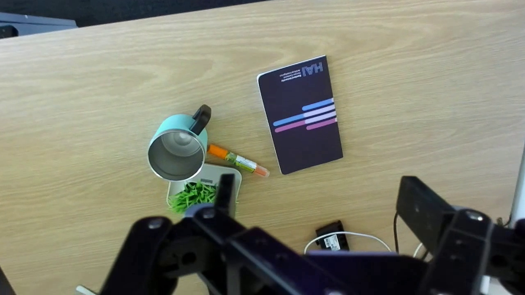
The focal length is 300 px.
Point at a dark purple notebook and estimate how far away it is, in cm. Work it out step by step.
Pixel: (294, 86)
Edges: (290, 65), (316, 165)
Apparent size = sqrt((316 - 290)^2 + (165 - 65)^2) = 103 px
Actual size: about 20.4 cm
Distance from the camera = focal length * actual size / apparent size = 300 * 20.4 / 103 = 59.4 cm
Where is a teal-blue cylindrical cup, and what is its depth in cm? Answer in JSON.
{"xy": [177, 148], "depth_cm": 57.6}
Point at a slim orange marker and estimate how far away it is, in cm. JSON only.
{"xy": [239, 161], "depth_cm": 58.1}
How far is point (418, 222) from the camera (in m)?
0.140
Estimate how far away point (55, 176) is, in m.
0.586
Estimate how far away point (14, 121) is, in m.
0.539
